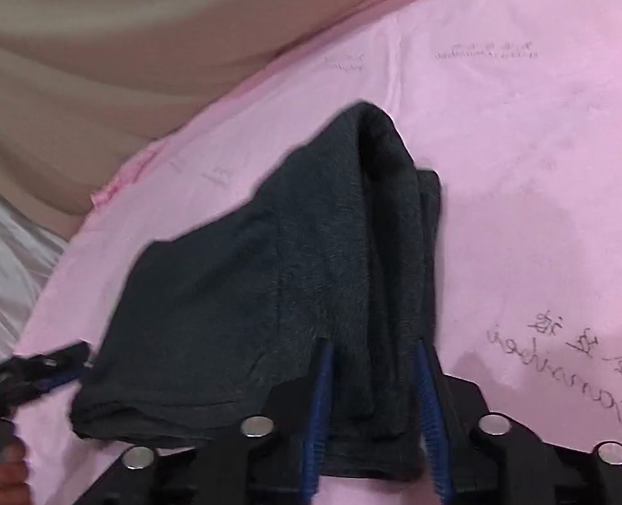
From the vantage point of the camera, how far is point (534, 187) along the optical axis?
0.576 ft

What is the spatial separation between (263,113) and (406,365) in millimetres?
446

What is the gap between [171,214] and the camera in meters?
0.520

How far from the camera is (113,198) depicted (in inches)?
34.17

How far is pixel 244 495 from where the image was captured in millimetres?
61

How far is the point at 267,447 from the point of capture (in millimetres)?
76

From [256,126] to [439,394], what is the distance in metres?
0.471

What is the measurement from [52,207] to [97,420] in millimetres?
860

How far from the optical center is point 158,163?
736mm

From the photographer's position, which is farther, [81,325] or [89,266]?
[89,266]

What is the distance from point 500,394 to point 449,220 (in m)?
0.100

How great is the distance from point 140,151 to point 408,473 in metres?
0.795

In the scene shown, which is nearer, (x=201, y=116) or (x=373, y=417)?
(x=373, y=417)

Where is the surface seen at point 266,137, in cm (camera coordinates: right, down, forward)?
(-5.6, -13.6, 45.9)

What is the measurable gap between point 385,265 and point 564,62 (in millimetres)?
205

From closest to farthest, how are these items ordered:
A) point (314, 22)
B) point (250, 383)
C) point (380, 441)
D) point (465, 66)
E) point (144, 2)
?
point (380, 441)
point (250, 383)
point (465, 66)
point (144, 2)
point (314, 22)

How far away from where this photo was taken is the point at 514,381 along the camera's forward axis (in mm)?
129

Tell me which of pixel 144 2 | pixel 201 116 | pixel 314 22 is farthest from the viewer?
pixel 201 116

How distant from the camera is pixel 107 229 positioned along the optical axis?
0.742 m

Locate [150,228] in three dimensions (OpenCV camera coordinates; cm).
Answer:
(-23.4, -3.4, 54.5)

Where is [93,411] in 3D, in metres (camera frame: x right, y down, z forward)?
(-0.179, 0.123, 0.266)

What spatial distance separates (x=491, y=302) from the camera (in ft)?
0.514

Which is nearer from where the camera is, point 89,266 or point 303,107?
point 303,107
